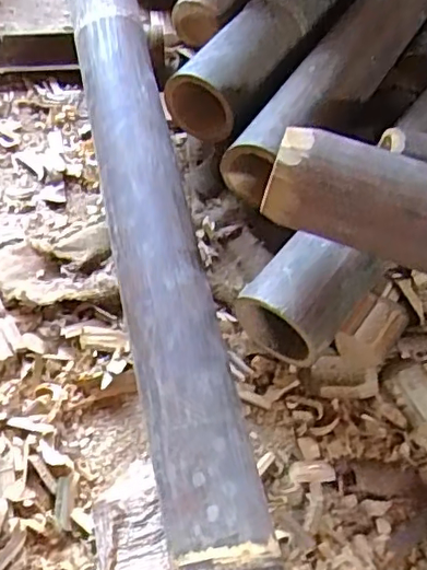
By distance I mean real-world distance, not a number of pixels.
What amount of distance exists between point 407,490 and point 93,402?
253 millimetres

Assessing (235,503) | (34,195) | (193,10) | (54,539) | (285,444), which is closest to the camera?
(235,503)

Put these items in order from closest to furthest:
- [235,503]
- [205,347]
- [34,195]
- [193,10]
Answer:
[235,503], [205,347], [34,195], [193,10]

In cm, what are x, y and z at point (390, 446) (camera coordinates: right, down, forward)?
(13.8, 12.6, 51.8)

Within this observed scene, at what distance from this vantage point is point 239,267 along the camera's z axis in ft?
1.923

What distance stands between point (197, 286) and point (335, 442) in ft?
0.582

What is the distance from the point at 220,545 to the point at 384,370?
0.244m

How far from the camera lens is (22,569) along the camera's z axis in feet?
1.495

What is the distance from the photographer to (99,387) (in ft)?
1.683

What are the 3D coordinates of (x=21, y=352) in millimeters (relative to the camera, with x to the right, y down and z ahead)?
(-159, 56, 516)

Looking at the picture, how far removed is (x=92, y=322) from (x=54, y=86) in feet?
0.938

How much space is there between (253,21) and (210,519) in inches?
18.66

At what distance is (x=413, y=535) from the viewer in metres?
0.494

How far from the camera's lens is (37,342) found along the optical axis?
1.710 feet

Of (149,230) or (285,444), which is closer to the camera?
(149,230)

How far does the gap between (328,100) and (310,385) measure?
25.6 cm

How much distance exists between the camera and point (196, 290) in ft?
1.439

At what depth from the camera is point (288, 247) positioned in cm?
52.8

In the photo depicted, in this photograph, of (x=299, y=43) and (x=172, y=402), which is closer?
(x=172, y=402)

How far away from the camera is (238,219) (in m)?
0.602

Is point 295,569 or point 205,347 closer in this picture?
point 205,347

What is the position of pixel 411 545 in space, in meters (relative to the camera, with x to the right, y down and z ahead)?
(0.144, 0.190, 0.491)

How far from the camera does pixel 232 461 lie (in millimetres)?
390
